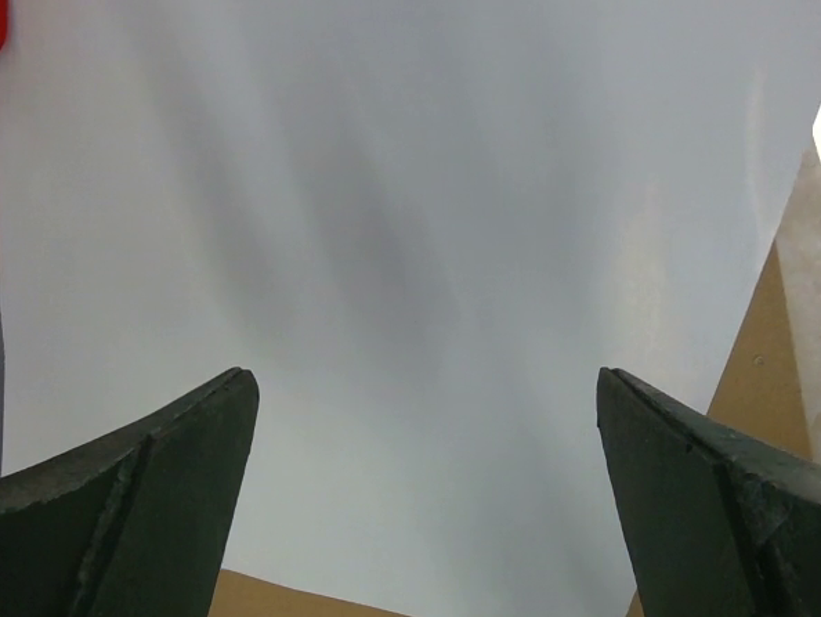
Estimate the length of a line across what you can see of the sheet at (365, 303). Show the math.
Real size ≈ 30.9 cm
Opposite edges: (2, 303), (745, 303)
Size in the image = 745 - 2 = 743 px
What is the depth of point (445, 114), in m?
0.216
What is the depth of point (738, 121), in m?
0.205
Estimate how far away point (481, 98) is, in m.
0.213
